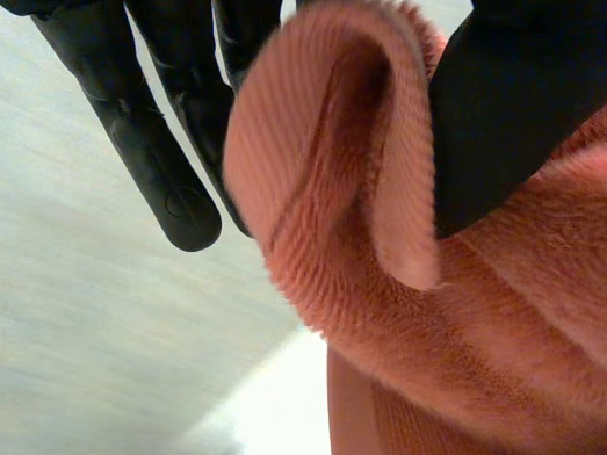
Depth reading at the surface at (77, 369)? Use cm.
44.1 centimeters.
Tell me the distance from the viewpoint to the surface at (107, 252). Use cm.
45.9 centimeters.
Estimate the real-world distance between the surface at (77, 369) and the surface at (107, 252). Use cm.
11.7 centimeters.
